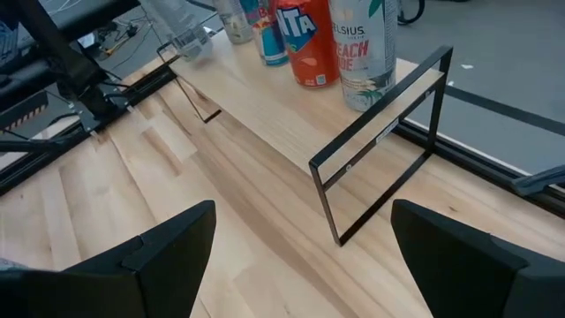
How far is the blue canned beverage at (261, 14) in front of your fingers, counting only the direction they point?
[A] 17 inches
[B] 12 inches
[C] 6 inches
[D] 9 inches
[B]
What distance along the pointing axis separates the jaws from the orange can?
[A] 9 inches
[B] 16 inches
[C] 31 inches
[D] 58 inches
[A]
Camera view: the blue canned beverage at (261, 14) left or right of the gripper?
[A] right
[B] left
[B]
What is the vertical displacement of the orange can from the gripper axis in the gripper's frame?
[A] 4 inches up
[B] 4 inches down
[A]
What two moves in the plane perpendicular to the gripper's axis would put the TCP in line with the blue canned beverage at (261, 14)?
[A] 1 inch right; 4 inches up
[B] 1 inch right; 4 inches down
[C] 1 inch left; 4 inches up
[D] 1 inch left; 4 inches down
[C]
